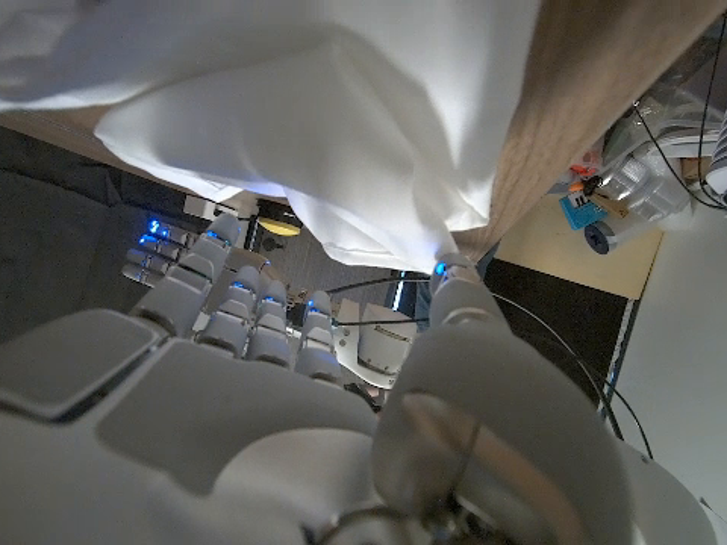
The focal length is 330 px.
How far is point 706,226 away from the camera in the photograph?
1.108m

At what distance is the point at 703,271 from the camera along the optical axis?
3.587ft

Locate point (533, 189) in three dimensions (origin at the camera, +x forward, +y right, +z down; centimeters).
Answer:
(18.1, 8.6, -3.9)

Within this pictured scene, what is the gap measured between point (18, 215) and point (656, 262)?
71.45 inches

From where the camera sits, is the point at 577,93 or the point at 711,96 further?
the point at 711,96

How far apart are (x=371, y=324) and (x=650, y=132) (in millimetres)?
996

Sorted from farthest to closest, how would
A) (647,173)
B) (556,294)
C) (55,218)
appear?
(556,294), (647,173), (55,218)

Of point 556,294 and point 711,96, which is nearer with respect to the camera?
point 711,96

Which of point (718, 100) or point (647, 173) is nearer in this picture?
point (718, 100)

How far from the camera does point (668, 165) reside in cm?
98.5

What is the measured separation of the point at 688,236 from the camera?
1.161m

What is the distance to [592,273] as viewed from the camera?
136.2 centimetres

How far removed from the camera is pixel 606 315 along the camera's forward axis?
4.611 ft

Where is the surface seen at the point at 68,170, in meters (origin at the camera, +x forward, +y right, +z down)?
(0.641, -0.607, -0.194)

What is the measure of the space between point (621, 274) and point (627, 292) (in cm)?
6.5

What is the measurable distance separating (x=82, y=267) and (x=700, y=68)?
145.2 centimetres

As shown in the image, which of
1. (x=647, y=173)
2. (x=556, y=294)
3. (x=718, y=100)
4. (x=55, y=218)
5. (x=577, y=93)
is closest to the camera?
(x=577, y=93)

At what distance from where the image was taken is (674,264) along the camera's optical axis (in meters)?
1.197

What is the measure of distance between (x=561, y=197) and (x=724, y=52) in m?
0.583

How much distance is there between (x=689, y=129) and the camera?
889mm

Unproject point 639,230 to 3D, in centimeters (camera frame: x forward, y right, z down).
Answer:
(124.5, 93.6, -13.0)

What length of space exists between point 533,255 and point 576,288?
0.209 meters

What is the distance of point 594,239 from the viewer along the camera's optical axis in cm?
131.6
